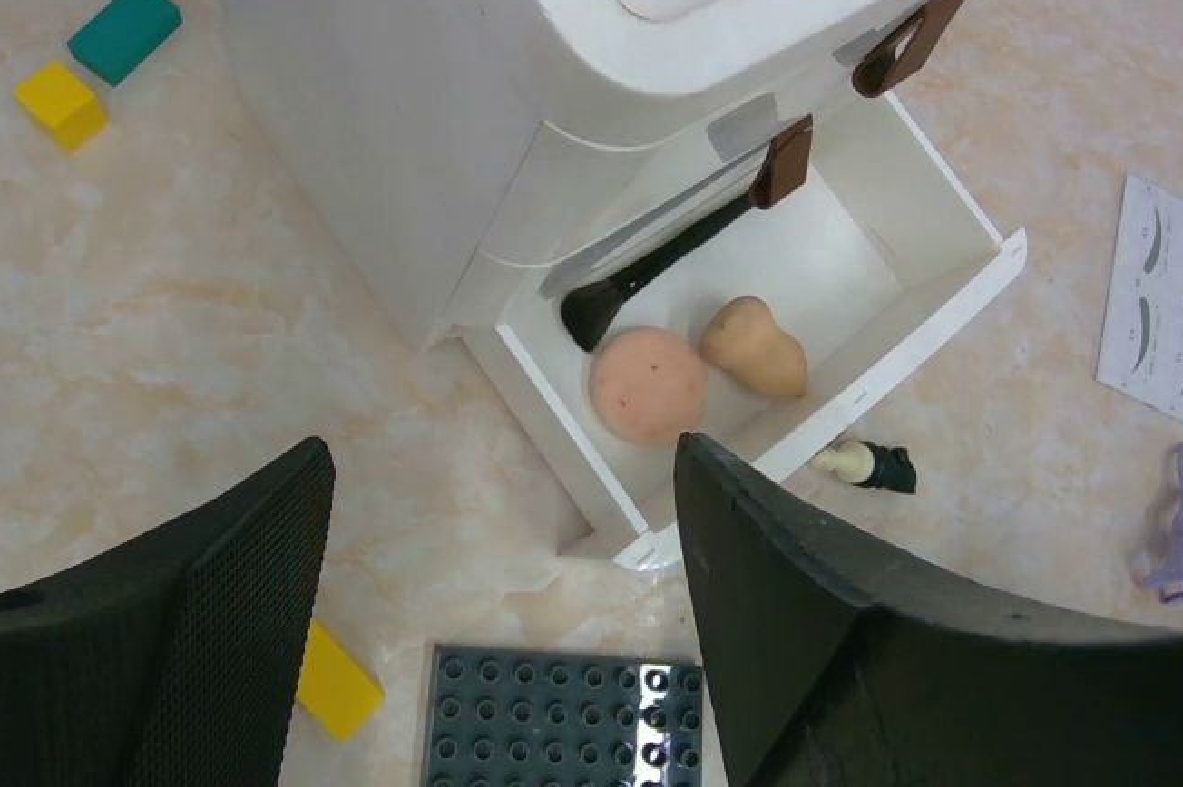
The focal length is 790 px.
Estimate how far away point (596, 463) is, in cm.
30.9
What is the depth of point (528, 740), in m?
0.345
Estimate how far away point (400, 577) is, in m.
0.356
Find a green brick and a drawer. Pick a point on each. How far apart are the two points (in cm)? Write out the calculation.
Green brick: at (135, 24), depth ~ 37.5 cm
Drawer: at (877, 260), depth ~ 44.0 cm
Gap across the image ~ 40.3 cm
Depth gap = 44.0 - 37.5 = 6.5 cm
Straight-line distance = sqrt(gap across the image**2 + depth gap**2) = sqrt(40.3**2 + 6.5**2) = 40.8 cm
